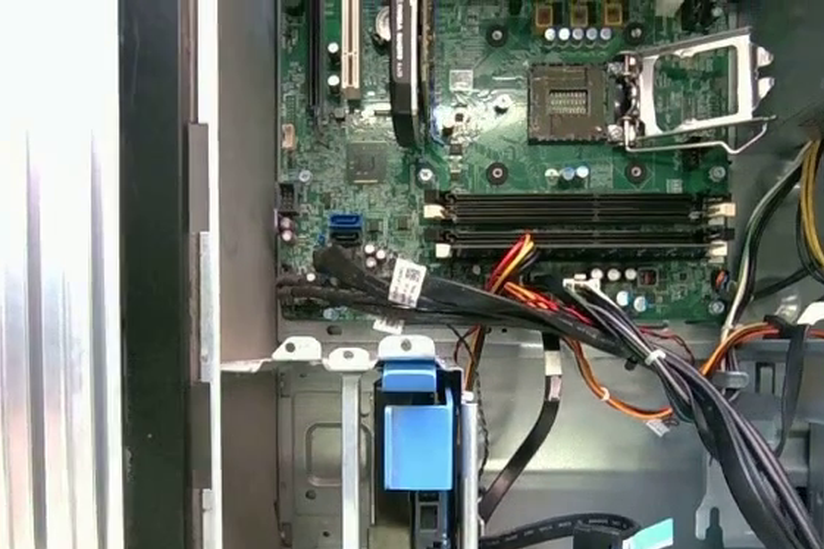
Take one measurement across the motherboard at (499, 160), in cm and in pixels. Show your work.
Actual span ≈ 24.2 cm
Edges: (279, 160), (727, 160)
Apparent span = 727 - 279 = 448 px
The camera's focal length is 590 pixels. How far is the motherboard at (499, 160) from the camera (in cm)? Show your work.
Depth = focal length × actual span / apparent span = 590 × 24.2 / 448 = 31.9 cm
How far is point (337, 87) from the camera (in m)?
0.31
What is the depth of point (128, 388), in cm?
16.7
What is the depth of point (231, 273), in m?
0.26
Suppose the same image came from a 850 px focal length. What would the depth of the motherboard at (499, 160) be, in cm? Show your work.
Depth = focal length × actual span / apparent span = 850 × 24.2 / 448 = 45.9 cm
